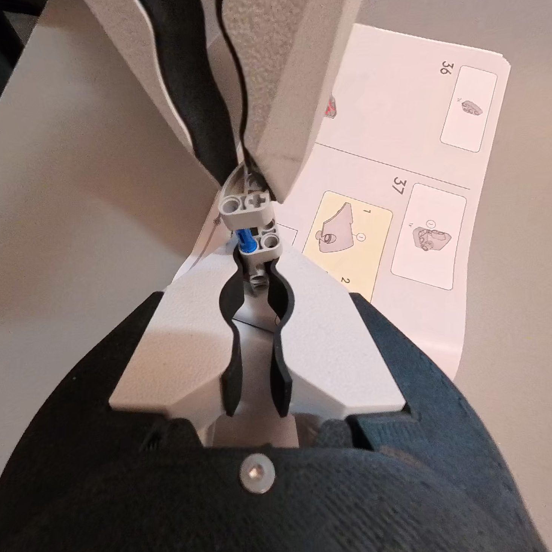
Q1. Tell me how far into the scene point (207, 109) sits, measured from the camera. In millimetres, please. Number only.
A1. 78

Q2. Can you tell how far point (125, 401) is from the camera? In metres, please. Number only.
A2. 0.063

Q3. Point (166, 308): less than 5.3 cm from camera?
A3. no

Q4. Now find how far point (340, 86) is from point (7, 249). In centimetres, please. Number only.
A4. 20.7

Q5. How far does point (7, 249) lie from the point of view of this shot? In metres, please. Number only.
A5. 0.153

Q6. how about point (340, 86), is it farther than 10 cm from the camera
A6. yes

